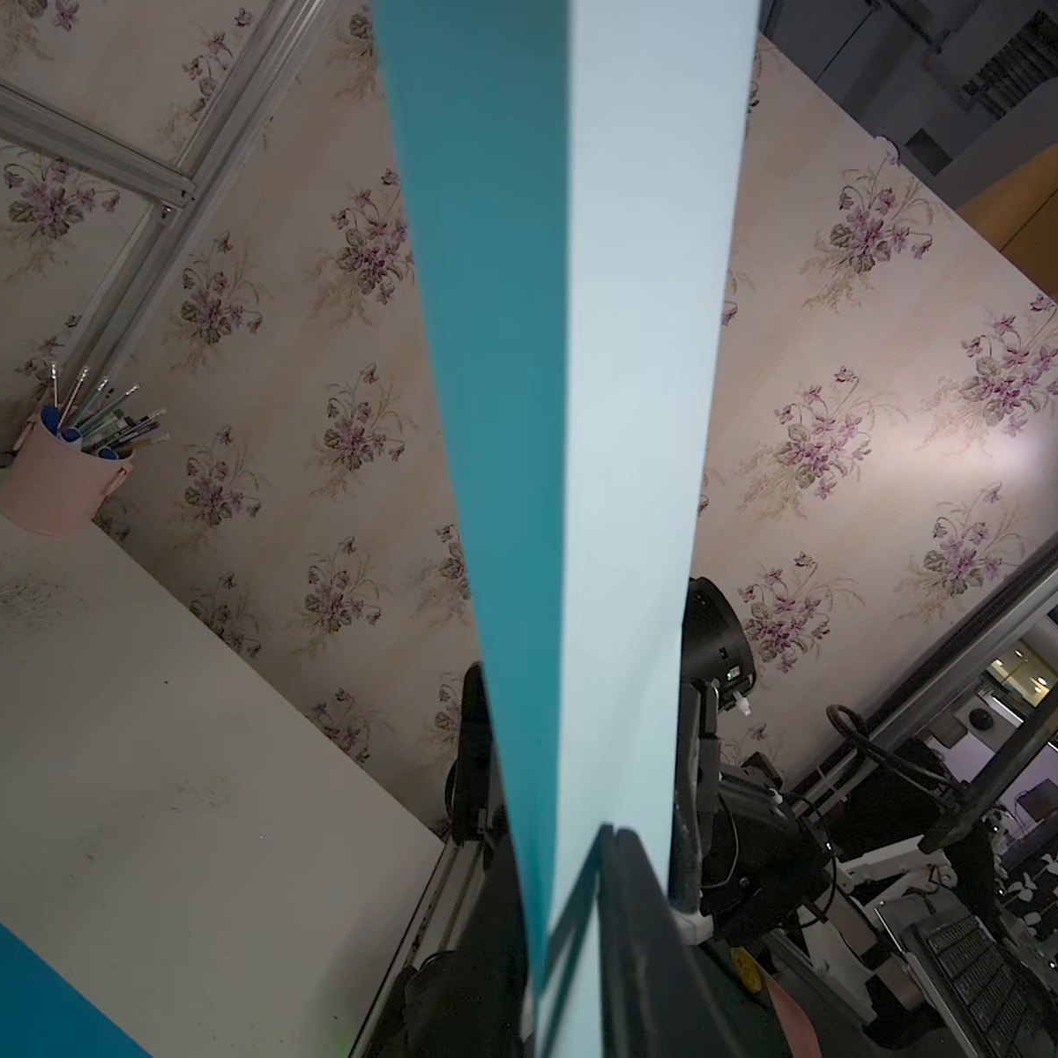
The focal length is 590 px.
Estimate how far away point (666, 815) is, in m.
0.126
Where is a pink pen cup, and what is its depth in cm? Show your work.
Position in the image: (57, 482)
Edges: (39, 534), (77, 447)
Apparent span = √((77 - 39)² + (534 - 447)²) = 95 px
True span ≈ 11.5 cm
Distance = focal length × true span / apparent span = 590 × 11.5 / 95 = 71.4 cm
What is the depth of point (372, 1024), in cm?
55.6
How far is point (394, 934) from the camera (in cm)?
64.0
